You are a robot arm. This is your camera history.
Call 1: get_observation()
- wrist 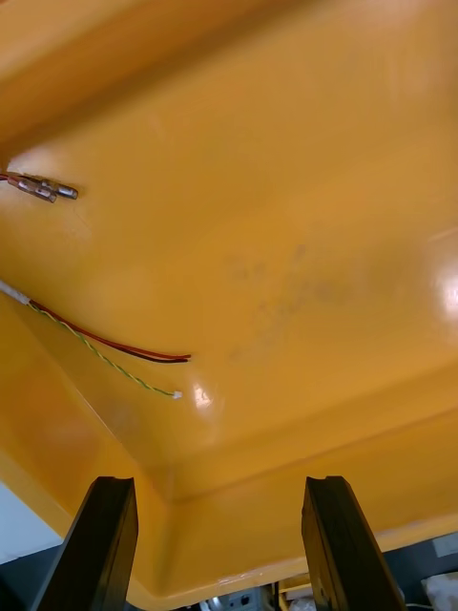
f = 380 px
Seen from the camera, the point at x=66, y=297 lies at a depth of 8.4 in.
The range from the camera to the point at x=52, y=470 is 7.9 in.
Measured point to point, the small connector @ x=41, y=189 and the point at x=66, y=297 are 2.4 in apart.
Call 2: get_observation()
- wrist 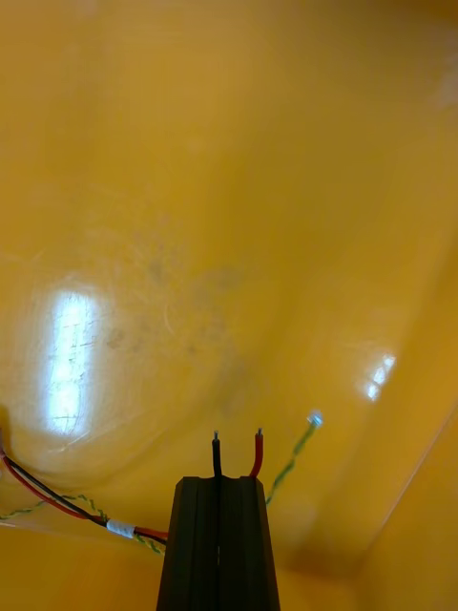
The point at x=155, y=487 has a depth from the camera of 7.8 in.
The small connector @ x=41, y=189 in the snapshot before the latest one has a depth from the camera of 7.1 in.
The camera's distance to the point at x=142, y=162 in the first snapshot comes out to 7.2 in.
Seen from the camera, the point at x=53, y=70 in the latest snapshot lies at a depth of 5.1 in.
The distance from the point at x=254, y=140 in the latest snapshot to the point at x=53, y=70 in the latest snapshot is 2.9 in.
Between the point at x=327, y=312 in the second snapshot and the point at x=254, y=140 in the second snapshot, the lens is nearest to the point at x=254, y=140 in the second snapshot.
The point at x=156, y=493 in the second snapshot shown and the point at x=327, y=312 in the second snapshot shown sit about 5.2 in from each other.
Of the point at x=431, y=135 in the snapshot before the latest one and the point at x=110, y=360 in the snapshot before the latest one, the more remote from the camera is the point at x=110, y=360 in the snapshot before the latest one.
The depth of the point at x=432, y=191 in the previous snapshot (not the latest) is 7.6 in.
